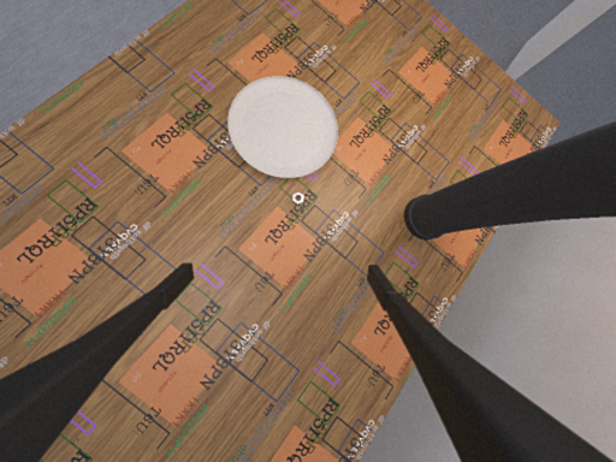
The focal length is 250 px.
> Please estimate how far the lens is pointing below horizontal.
About 76°.
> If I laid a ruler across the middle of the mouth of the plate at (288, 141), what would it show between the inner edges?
About 204 mm.
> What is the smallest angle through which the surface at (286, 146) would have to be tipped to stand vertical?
About 90°.
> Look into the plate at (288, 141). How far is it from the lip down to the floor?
About 12 mm.
